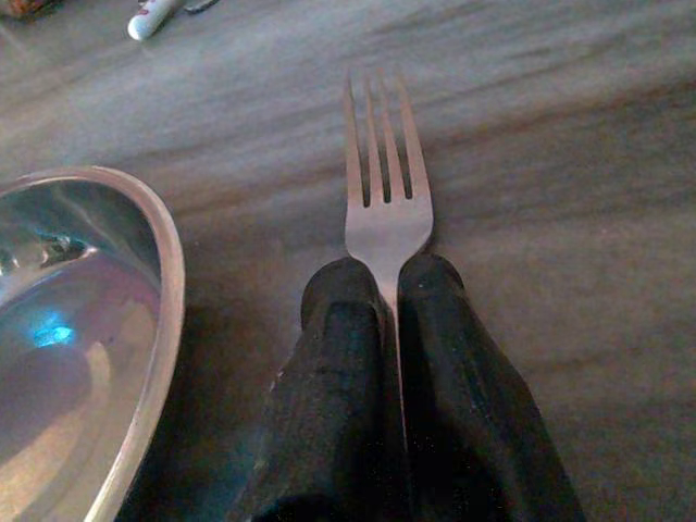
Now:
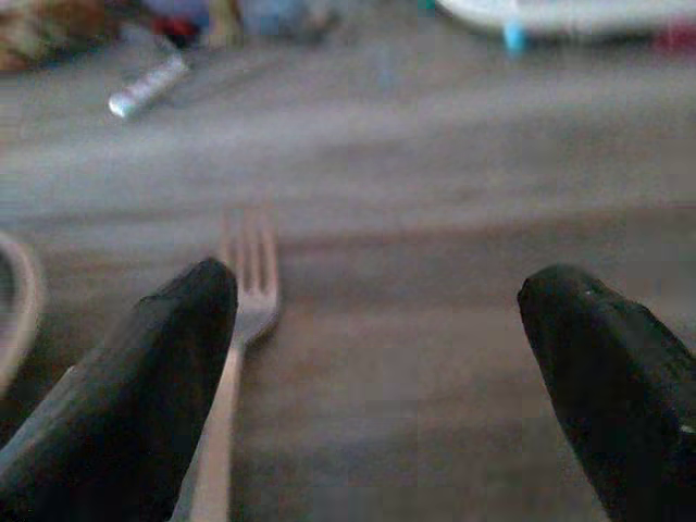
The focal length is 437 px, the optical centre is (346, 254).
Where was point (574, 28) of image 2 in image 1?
out of view
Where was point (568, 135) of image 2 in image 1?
out of view
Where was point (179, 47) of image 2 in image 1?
out of view
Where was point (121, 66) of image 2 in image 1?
out of view
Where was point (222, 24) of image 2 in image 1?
out of view
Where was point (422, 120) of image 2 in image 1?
out of view
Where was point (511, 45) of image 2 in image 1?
out of view
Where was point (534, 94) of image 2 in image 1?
out of view
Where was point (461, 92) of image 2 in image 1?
out of view
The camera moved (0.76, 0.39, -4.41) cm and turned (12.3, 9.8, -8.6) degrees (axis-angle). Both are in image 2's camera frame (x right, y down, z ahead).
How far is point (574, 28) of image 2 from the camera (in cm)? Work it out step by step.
Match in image 1: out of view, so can't triangulate
Estimated depth ≈ 27.8 cm
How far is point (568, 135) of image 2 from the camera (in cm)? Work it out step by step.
Match in image 1: out of view, so can't triangulate
Estimated depth ≈ 20.4 cm
